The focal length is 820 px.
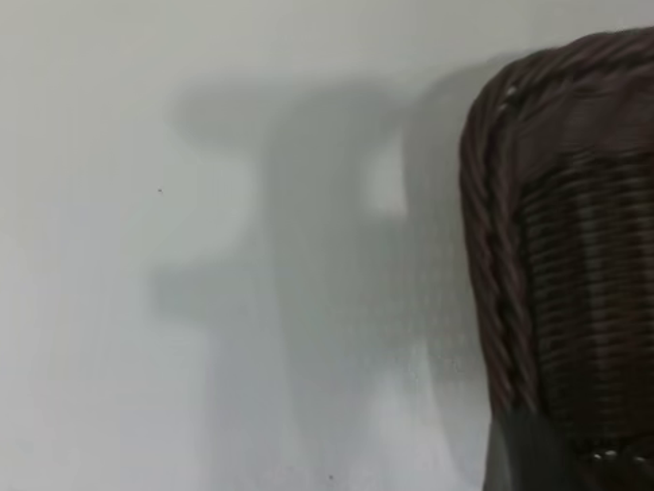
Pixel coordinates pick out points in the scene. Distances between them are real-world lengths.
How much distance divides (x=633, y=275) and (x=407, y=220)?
101mm

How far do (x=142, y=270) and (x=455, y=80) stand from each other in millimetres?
170

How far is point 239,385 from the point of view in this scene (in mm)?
393

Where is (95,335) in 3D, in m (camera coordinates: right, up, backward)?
(-0.111, -0.043, -0.391)

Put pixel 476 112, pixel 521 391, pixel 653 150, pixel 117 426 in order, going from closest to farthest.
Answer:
pixel 476 112 → pixel 521 391 → pixel 653 150 → pixel 117 426

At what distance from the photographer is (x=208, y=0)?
38.1 centimetres

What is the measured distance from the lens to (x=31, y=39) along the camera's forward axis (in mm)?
381

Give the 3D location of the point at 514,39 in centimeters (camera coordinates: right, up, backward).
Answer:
(8.5, 9.3, -38.5)

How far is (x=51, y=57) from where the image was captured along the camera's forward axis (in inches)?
15.03

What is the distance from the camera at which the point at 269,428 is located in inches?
15.53

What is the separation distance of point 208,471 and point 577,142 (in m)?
0.226

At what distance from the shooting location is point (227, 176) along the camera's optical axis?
387 millimetres

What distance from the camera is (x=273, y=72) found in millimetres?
384

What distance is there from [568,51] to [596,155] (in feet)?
0.327

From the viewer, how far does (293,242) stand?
0.389 meters

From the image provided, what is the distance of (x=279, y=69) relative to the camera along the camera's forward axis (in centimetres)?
38.4

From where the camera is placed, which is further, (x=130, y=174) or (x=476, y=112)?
(x=130, y=174)

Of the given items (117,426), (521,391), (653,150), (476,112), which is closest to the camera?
(476,112)

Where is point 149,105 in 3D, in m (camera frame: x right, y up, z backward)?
(-0.082, 0.065, -0.384)

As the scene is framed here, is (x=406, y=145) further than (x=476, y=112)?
Yes

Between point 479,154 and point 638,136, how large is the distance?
0.346 feet

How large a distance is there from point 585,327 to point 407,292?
8.0 cm

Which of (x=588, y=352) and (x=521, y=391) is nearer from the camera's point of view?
(x=521, y=391)
